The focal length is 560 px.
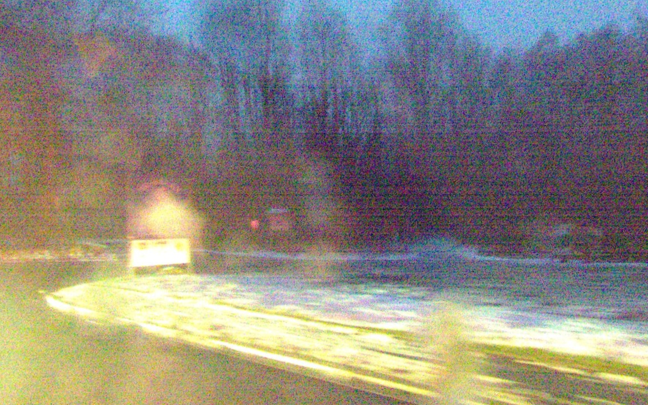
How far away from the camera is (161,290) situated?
36.6ft

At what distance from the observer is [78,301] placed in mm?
10348

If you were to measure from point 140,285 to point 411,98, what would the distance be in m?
37.4

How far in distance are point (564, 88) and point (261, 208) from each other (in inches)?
1174

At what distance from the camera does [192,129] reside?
56.1 meters

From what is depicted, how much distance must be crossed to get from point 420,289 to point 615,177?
4407 centimetres

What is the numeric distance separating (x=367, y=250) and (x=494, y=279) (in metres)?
15.5

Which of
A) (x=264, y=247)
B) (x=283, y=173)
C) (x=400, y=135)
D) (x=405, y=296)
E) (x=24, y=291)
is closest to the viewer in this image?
(x=405, y=296)

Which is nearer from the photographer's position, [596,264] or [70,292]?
[70,292]

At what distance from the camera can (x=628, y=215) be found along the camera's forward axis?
40668 mm

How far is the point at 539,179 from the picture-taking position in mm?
40085

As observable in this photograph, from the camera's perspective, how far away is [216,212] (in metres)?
37.0

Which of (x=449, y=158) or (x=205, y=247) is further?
(x=449, y=158)

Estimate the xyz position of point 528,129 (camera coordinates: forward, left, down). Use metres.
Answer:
(43.32, -16.20, -5.63)

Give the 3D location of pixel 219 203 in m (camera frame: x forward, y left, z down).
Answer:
(34.94, 6.45, 0.03)

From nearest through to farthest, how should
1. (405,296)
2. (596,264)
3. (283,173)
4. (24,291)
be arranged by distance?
(405,296) < (24,291) < (596,264) < (283,173)

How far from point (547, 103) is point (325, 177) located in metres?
20.3

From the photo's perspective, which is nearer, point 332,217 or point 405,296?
point 405,296

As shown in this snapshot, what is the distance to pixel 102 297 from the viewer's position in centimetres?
1088

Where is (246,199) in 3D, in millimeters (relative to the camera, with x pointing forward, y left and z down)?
(33657, 4580, -182)

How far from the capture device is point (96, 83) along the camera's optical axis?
23.1 m

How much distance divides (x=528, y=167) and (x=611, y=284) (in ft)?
99.1

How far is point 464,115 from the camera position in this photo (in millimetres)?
49439
